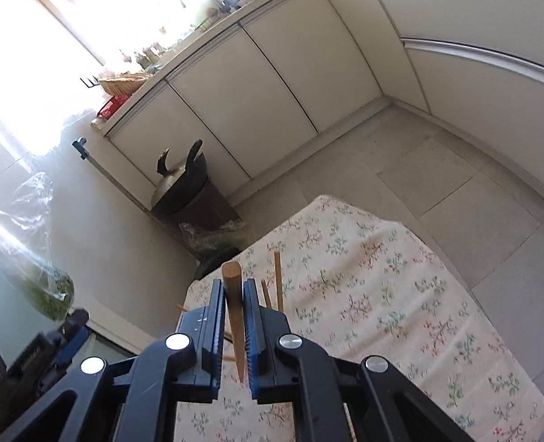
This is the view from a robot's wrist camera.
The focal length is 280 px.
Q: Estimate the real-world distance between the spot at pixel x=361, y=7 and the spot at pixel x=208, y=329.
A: Straight line: 111.1cm.
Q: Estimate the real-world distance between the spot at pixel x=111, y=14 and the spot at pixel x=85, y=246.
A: Straight line: 157.9cm.
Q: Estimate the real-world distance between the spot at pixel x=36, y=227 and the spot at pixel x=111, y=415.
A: Straight line: 44.2cm.
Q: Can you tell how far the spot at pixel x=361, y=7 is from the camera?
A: I'd say 74.7cm.
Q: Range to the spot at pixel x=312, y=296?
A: About 48.5cm.
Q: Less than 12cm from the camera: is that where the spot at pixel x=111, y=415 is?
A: Yes
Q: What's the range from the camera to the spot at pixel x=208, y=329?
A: 8.6cm or so.
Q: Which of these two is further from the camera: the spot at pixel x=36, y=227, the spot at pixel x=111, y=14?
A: The spot at pixel x=111, y=14.
